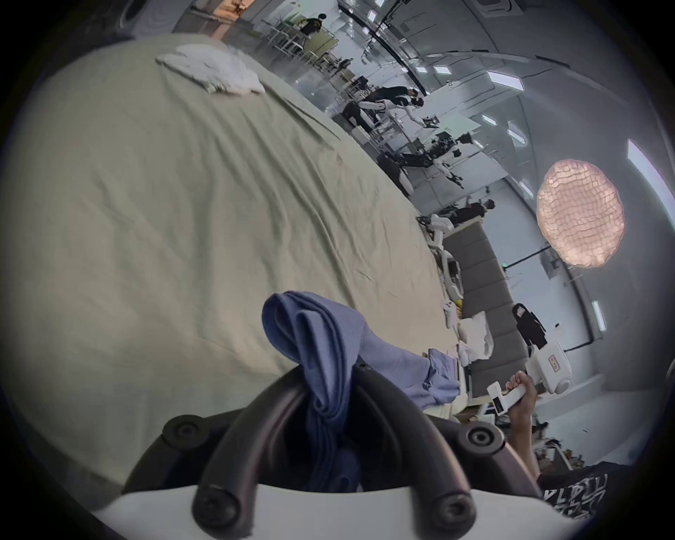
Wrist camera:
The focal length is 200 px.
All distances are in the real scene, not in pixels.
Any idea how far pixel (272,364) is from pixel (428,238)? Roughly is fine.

My estimate is 1094 mm.

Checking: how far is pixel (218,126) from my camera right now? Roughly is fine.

Roughly 247 mm.

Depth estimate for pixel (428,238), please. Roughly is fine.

The depth is 1069 mm.

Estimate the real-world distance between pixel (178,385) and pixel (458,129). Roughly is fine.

Around 4431 mm, point to point.

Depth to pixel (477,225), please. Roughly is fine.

About 1177 mm from the camera.

